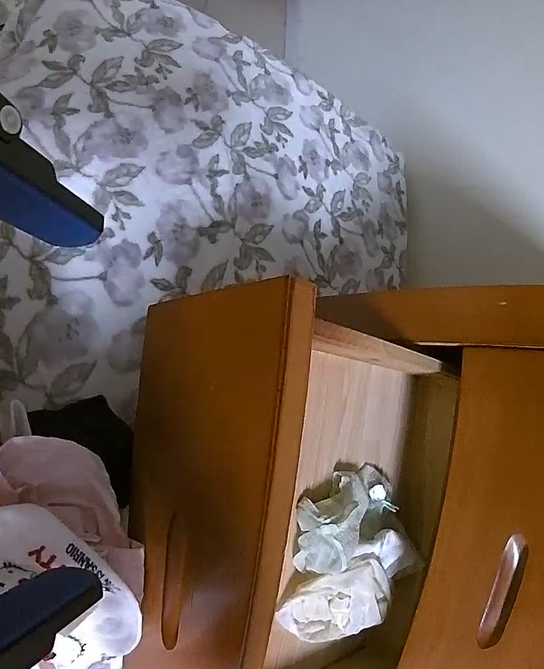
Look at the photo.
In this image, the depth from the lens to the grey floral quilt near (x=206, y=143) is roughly 478 millimeters.
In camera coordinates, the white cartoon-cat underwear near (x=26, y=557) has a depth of 171 millimeters.
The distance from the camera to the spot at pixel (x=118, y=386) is 396 millimeters.
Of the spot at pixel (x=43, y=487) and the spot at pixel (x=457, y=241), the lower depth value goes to the spot at pixel (x=43, y=487).
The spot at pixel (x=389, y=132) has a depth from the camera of 858 millimeters.
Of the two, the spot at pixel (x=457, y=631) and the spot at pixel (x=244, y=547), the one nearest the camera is the spot at pixel (x=244, y=547).
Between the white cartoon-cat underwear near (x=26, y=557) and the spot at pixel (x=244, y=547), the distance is 117 millimeters.
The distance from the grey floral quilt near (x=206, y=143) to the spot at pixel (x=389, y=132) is 561 millimeters.
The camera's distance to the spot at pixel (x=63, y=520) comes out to 229 millimeters.
